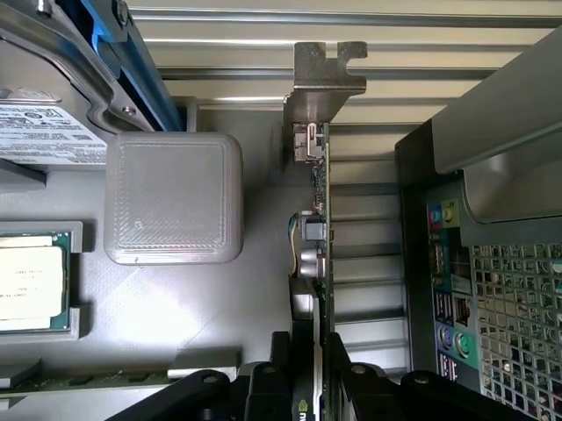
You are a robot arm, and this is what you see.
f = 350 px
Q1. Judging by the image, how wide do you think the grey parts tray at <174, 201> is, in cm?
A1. That'd be about 2.7 cm.

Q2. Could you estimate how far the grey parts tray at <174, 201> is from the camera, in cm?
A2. Close to 7.0 cm.

